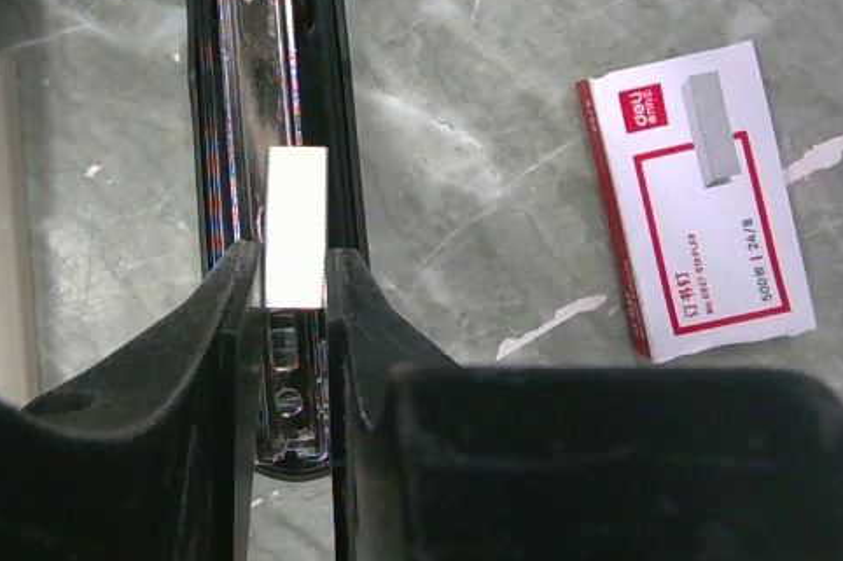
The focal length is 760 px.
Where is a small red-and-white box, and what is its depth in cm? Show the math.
Pixel: (714, 282)
Opposite edges: (665, 62), (727, 343)
Size in the image = sqrt((727 - 665)**2 + (343 - 62)**2) = 288 px
Real size ~ 6.6 cm
Depth = focal length * real size / size in the image = 760 * 6.6 / 288 = 17.4 cm
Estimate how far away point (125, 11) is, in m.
0.192
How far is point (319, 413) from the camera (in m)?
0.165
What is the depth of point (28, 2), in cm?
19.4
